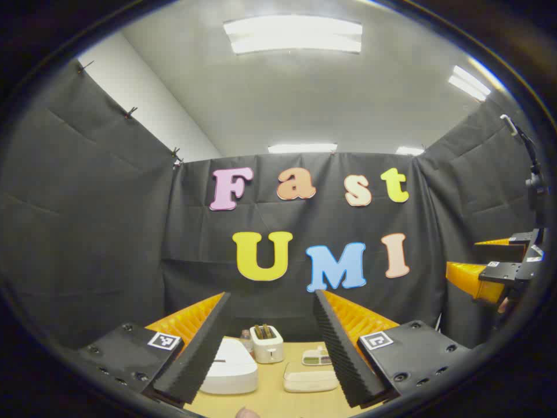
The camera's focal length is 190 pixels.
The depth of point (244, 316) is 38 in.
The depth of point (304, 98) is 83 in.
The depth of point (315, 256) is 42 in.
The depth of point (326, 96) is 80 in.
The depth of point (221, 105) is 89 in.
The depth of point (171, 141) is 77 in.
